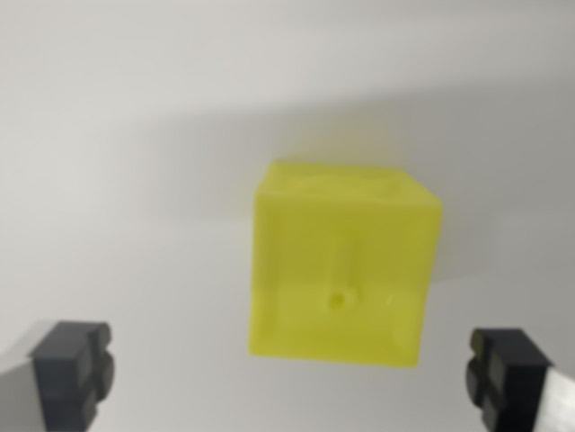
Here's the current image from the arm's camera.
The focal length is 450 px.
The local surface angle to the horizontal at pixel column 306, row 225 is 3 degrees.
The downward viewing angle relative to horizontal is 74 degrees.
